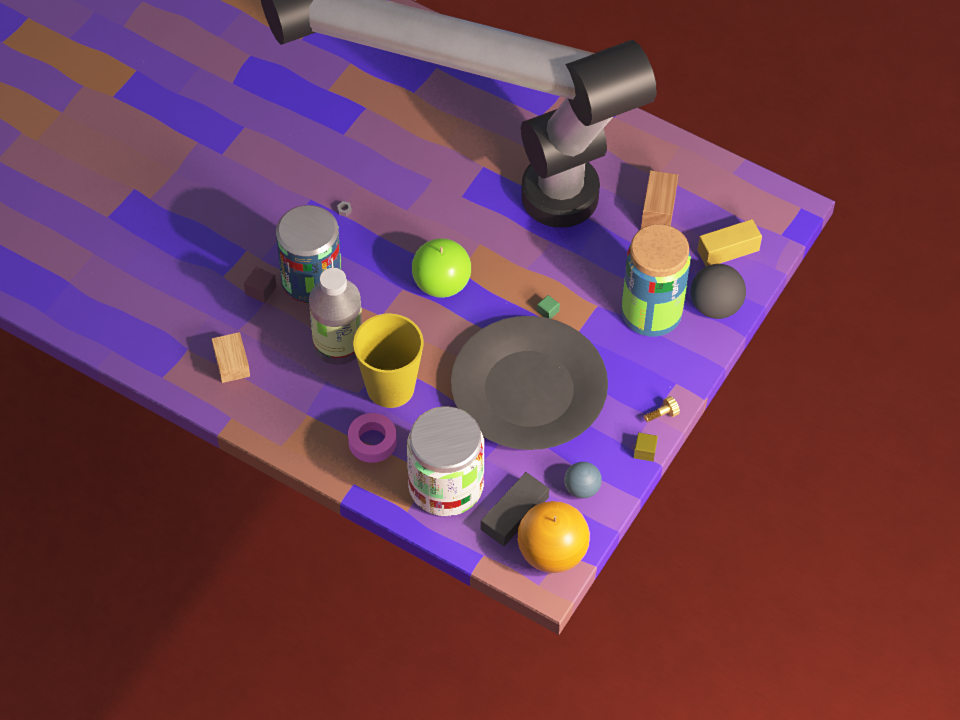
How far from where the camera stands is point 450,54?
2.650m

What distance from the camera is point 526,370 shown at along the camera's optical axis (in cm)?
280.0

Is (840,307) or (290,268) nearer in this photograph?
(290,268)

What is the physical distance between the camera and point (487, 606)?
12.067 feet

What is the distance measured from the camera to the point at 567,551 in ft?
8.560

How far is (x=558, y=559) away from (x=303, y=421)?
0.365 metres

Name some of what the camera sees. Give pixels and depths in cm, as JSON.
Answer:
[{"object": "block", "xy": [260, 284], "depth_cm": 283.4}, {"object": "jar", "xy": [655, 280], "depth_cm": 272.6}]

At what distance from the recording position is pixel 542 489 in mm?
2692

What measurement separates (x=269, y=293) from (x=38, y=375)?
1.154 metres

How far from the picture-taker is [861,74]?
167.29 inches

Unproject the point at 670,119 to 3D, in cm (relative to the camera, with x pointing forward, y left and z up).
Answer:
(419.1, -34.0, 42.9)

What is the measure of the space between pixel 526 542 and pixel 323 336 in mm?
359

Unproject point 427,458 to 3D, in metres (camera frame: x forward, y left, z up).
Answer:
(2.610, 0.058, -0.109)

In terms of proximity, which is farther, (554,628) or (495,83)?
(495,83)

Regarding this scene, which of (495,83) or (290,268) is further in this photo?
(495,83)

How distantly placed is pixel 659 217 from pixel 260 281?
1.619 ft

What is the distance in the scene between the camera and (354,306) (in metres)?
2.730

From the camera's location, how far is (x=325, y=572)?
12.163 feet
